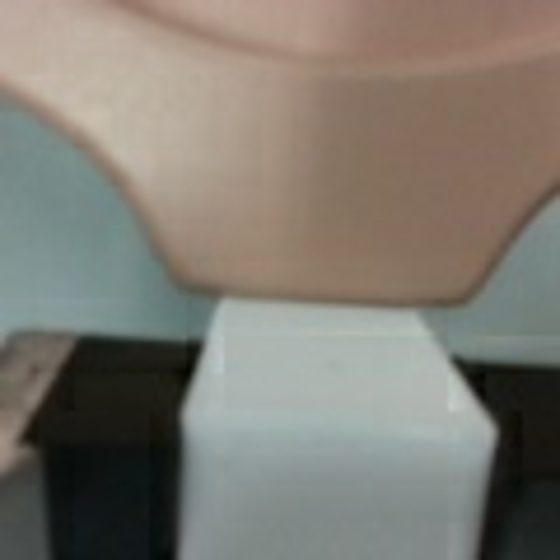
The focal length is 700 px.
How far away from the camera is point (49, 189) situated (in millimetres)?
239

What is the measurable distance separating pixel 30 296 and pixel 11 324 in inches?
0.51

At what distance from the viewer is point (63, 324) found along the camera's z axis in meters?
0.256

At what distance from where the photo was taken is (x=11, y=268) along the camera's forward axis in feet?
0.807

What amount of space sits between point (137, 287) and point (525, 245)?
14.2cm

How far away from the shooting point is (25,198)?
0.238 meters

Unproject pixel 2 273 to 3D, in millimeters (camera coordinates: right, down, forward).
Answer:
(-103, -10, 246)

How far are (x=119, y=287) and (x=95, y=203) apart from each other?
3.1cm

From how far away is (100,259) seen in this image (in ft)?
0.821

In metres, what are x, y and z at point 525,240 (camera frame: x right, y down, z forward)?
(0.081, -0.023, 0.260)

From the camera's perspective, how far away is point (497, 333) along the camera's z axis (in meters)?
0.270

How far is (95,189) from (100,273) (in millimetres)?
30

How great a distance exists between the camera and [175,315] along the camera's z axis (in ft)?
0.851

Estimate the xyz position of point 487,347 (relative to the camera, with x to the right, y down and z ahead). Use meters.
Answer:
(0.071, 0.018, 0.272)

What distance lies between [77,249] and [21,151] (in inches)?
1.44

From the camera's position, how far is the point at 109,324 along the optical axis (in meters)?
0.258

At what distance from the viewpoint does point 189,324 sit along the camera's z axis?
261mm

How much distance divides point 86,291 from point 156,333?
0.029m
